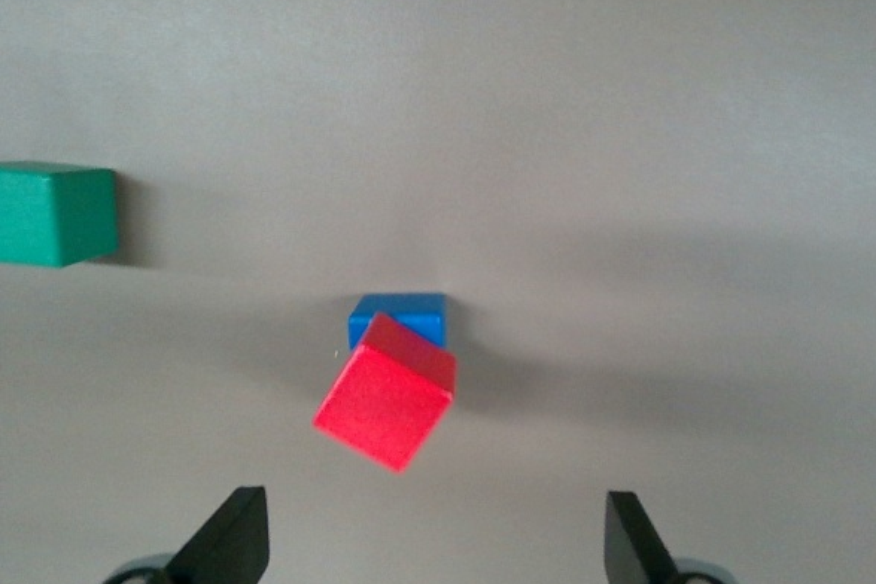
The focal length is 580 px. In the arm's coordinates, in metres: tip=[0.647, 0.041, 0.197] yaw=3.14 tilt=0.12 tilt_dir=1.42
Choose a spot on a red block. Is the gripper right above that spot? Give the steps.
Red block: pixel (392, 394)
Going straight down, the gripper lands at: (464, 320)
Error right in the picture ≈ -0.031 m
Error up in the picture ≈ -0.011 m
Picture right, in the arm's axes = (cos(yaw), sin(yaw)) = (cos(3.14), sin(3.14)) = (-1.000, 0.002)
Picture up, in the arm's axes = (-sin(yaw), cos(yaw)) = (-0.002, -1.000)
Move = error right · picture right + error up · picture up = -0.031 · (-1.000, 0.002) + (-0.011) · (-0.002, -1.000) = (0.031, 0.011) m
New position = tip + move = (0.647, 0.041) + (0.031, 0.011) = (0.678, 0.052) m
Distance to move = √(0.031² + 0.011²) = 0.033 m
Lined up (within 0.02 m)? 0.033 ≥ 0.02, so no
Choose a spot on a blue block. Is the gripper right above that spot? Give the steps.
Blue block: pixel (422, 312)
Going straight down, the gripper lands at: (464, 320)
Error right in the picture ≈ -0.021 m
Error up in the picture ≈ 0.016 m
Picture right, in the arm's axes = (cos(yaw), sin(yaw)) = (cos(3.14), sin(3.14)) = (-1.000, 0.002)
Picture up, in the arm's axes = (-sin(yaw), cos(yaw)) = (-0.002, -1.000)
Move = error right · picture right + error up · picture up = -0.021 · (-1.000, 0.002) + 0.016 · (-0.002, -1.000) = (0.021, -0.016) m
New position = tip + move = (0.647, 0.041) + (0.021, -0.016) = (0.668, 0.025) m
Distance to move = √(0.021² + (-0.016)²) = 0.026 m
Lined up (within 0.02 m)? 0.026 ≥ 0.02, so no
